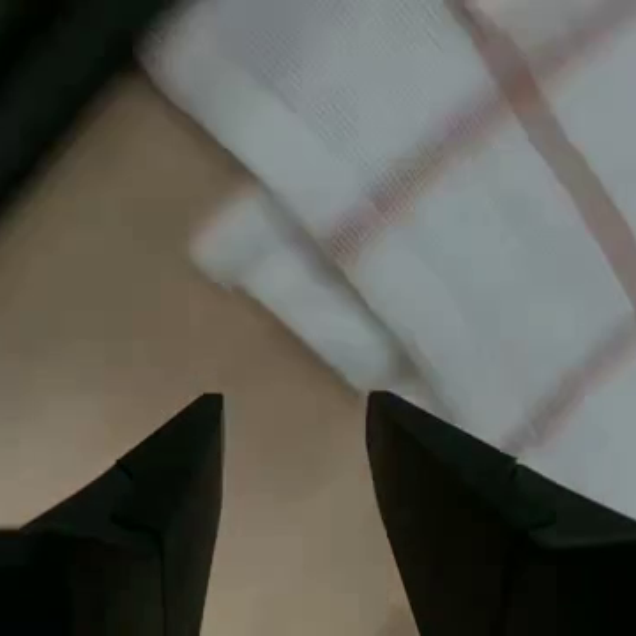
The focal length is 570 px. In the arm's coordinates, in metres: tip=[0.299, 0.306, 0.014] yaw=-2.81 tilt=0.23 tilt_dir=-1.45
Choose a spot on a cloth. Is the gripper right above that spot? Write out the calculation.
Cloth: pixel (518, 228)
Spot straight below the gripper: (291, 396)
Gap right in the picture ≈ 0.051 m
Gap up in the picture ≈ 0.037 m
Picture right, in the arm's axes = (cos(yaw), sin(yaw)) = (cos(-2.81), sin(-2.81)) = (-0.946, -0.326)
Picture up, in the arm's axes = (-sin(yaw), cos(yaw)) = (0.326, -0.946)
Move = gap right * picture right + gap up * picture up = 0.051 * (-0.946, -0.326) + 0.037 * (0.326, -0.946) = (-0.036, -0.052) m
New position = tip + move = (0.299, 0.306) + (-0.036, -0.052) = (0.263, 0.254) m
Distance to move = sqrt((-0.036)^2 + (-0.052)^2) = 0.063 m
Lined up (within 0.02 m)? 0.063 >= 0.02, so no
